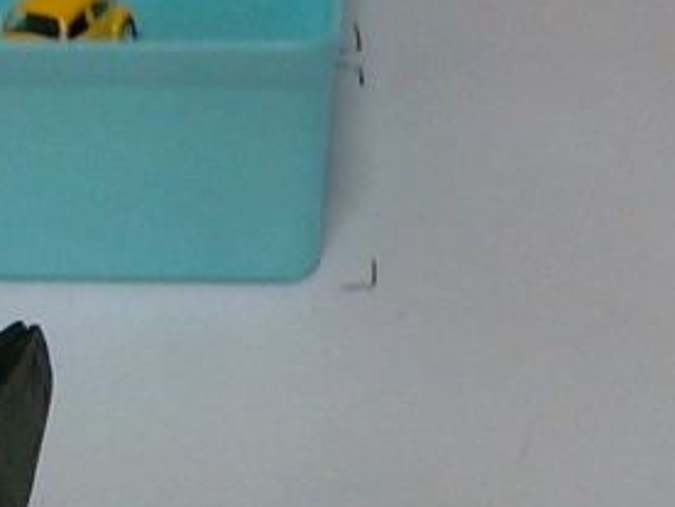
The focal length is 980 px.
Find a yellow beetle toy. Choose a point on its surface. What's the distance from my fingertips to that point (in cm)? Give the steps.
Where the fingertips would meet: at (424, 330), depth: about 10.2 cm
Yellow beetle toy: at (69, 13), depth: about 49.7 cm
Ahead = object depth - fingertip depth = 49.7 - 10.2 = 39.5 cm
Right of the fingertips: about -14.6 cm
Down from the fingertips: about -7.8 cm
Distance = sqrt(ahead^2 + right^2 + down^2) = sqrt(39.5^2 + (-14.6)^2 + (-7.8)^2) = 42.8 cm
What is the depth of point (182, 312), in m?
0.36
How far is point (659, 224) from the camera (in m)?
0.41
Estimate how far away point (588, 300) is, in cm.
37.0
